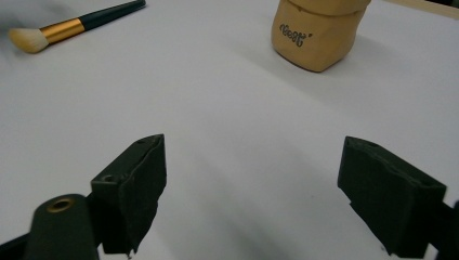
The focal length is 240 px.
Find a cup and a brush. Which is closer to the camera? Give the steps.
Cup: at (316, 33), depth ~ 20.8 cm
Brush: at (69, 27), depth ~ 30.5 cm
Depths: 20.8 < 30.5
Answer: cup
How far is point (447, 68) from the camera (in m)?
0.234
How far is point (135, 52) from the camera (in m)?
0.281
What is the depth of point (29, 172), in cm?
18.6
